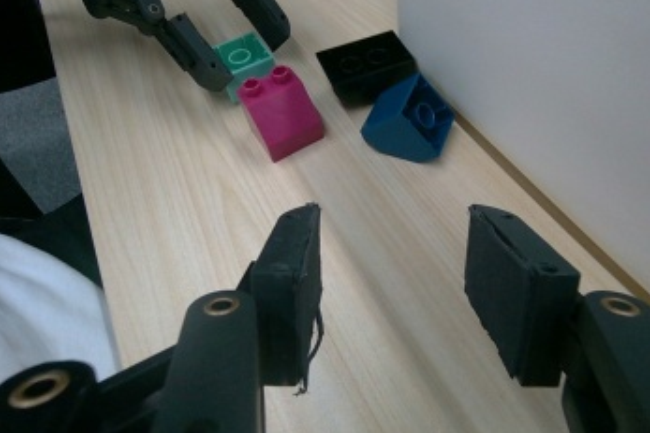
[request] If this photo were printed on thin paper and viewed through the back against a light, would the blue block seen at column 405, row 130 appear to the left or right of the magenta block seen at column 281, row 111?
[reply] left
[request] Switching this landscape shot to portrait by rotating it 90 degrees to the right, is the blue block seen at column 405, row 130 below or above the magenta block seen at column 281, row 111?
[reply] below
